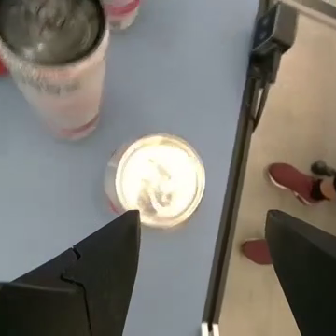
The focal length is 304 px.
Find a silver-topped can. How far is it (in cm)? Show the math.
Location: (157, 179)
Edge pixels: (112, 157), (201, 200)
Apparent size = √((201 - 112)² + (200 - 157)²) = 99 px
Actual size ≈ 6.2 cm
Depth = focal length × actual size / apparent size = 304 × 6.2 / 99 = 19.0 cm
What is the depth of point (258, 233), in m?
1.27
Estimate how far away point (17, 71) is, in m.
0.15
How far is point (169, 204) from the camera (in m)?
0.18
